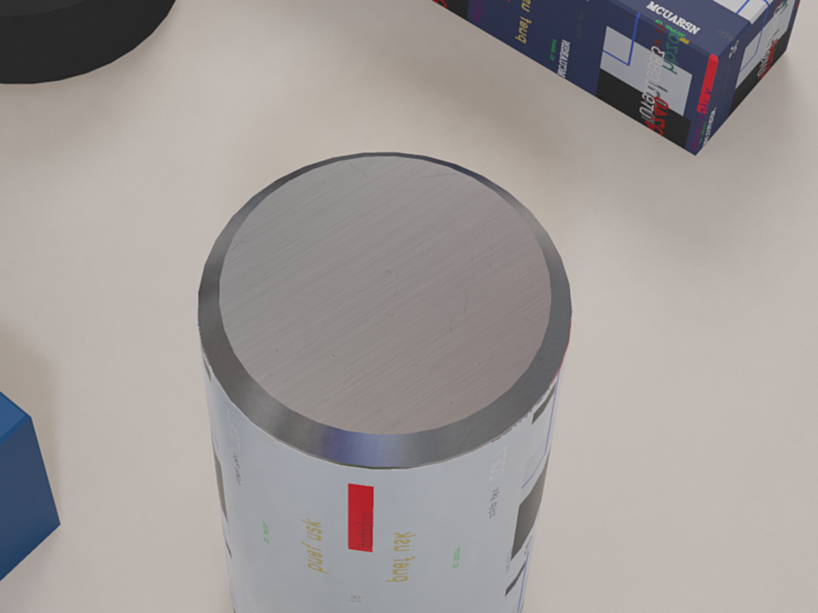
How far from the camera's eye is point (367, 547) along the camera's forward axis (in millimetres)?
361

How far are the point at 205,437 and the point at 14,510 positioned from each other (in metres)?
0.05

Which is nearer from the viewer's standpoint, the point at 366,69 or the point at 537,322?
the point at 537,322

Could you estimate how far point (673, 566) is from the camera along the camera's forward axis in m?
0.46

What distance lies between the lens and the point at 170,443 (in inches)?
18.51

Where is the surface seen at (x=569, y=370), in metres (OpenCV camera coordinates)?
(0.039, 0.016, 0.483)

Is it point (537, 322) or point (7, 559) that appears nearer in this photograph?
point (537, 322)

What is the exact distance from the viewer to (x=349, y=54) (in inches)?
21.06

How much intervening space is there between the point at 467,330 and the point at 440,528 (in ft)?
0.12

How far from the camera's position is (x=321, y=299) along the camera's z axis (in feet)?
1.14

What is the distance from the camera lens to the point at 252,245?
354 millimetres

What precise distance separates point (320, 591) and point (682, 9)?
19.0cm

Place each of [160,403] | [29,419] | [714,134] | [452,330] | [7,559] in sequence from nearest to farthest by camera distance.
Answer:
1. [452,330]
2. [29,419]
3. [7,559]
4. [160,403]
5. [714,134]

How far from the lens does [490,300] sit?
0.35 m

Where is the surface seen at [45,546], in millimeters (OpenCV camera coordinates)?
(-83, 55, 455)

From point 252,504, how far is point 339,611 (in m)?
0.03

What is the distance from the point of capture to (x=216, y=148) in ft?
1.70
